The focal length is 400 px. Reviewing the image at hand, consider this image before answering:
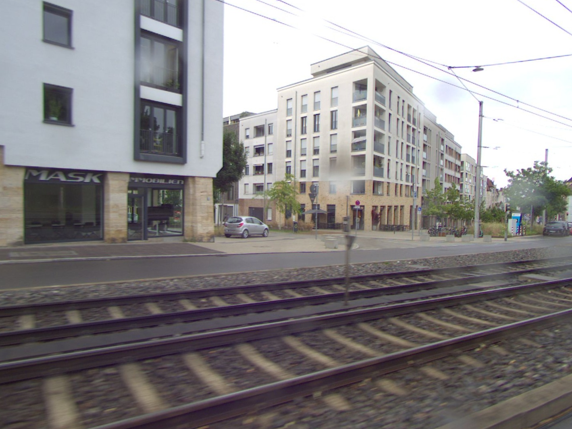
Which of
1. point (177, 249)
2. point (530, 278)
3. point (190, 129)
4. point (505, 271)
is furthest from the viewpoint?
point (190, 129)

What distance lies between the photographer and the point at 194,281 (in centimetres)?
911

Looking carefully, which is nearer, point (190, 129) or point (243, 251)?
point (243, 251)

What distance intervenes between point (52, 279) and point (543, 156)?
55.9 metres

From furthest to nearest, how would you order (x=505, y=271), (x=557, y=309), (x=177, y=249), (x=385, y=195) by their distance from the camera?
(x=385, y=195), (x=177, y=249), (x=505, y=271), (x=557, y=309)

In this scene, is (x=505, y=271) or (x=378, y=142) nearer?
(x=505, y=271)

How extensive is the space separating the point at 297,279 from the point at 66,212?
65.0 feet

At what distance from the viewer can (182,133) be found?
783 inches

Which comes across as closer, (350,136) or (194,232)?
(194,232)

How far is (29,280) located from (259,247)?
1001 centimetres

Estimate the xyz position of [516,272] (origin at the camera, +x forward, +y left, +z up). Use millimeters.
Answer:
(11170, -6250, -1518)

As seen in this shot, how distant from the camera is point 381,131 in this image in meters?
51.2

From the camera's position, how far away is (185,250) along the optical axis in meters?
15.6

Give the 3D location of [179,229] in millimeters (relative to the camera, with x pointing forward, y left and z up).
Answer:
(21284, 5792, -775)

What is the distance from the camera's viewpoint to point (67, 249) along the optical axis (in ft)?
46.0

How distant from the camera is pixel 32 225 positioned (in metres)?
18.6

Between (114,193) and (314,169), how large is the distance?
3810 centimetres

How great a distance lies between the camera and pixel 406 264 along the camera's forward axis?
13.3m

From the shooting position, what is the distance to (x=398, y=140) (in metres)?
56.9

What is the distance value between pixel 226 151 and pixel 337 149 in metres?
23.2

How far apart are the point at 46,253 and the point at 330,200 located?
41.5 meters

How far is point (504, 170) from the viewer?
171 ft

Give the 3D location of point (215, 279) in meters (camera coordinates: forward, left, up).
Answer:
(9.44, 1.71, -1.49)
